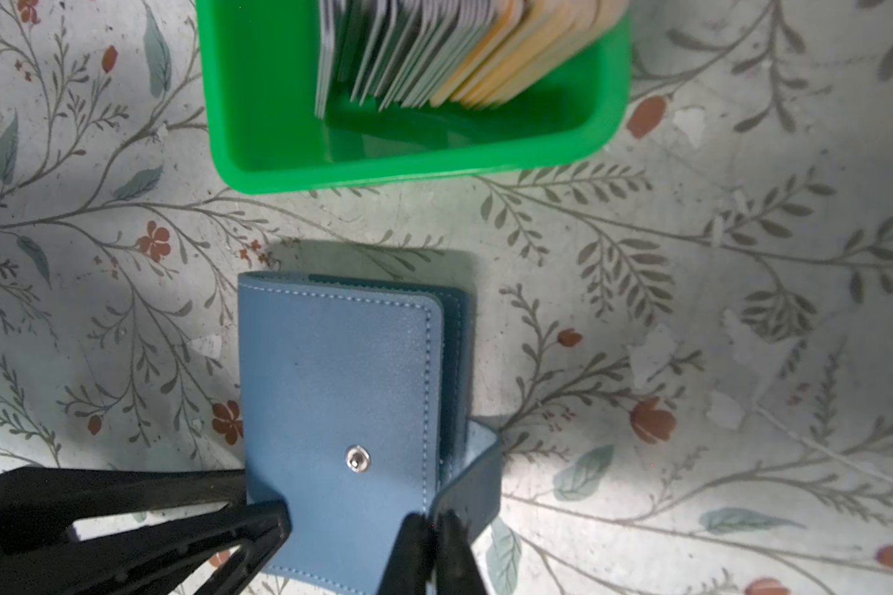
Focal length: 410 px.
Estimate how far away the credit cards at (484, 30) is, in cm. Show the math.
Real span ≈ 5.5 cm
Edges: (319, 30), (609, 30)
Apparent span = 609 - 319 = 290 px
Distance from the camera = focal length * real span / apparent span = 410 * 5.5 / 290 = 7.8 cm
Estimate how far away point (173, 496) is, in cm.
14.2
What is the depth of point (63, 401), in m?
0.20
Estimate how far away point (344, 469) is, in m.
0.13
